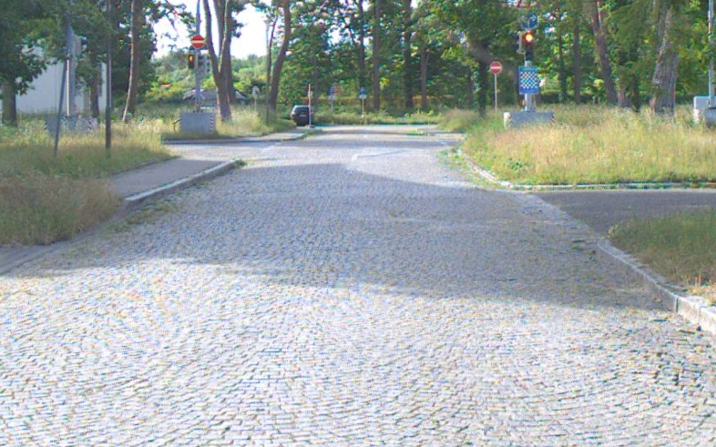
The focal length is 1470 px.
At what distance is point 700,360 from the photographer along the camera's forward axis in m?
8.72

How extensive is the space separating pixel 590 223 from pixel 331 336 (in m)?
9.95

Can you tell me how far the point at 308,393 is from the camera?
25.7 ft

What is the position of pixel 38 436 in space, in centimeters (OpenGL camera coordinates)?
(-148, -94, -699)

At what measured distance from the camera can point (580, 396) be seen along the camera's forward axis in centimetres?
781

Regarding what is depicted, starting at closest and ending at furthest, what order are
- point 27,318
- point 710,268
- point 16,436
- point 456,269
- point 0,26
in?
point 16,436 < point 27,318 < point 710,268 < point 456,269 < point 0,26

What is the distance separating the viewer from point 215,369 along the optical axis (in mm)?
8657

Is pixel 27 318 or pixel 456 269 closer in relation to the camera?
pixel 27 318

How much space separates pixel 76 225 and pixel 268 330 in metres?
8.82

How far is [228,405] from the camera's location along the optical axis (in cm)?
766

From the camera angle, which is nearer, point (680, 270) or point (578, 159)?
point (680, 270)

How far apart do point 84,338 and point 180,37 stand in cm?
5713

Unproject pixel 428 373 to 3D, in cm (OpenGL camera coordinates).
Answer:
(40, -81, -840)

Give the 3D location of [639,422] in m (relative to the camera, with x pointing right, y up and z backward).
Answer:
(1.38, -0.93, -7.28)

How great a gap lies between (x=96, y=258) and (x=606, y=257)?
536cm

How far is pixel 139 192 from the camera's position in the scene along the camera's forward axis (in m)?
24.8

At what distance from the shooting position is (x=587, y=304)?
11.6 meters

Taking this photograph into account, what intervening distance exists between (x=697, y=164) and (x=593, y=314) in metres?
17.4

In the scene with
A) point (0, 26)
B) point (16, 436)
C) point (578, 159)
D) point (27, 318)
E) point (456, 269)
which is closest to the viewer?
point (16, 436)

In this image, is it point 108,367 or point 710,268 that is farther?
point 710,268

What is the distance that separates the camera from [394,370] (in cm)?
847

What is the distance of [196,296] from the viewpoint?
11.9 meters

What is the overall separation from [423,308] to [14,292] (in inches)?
156
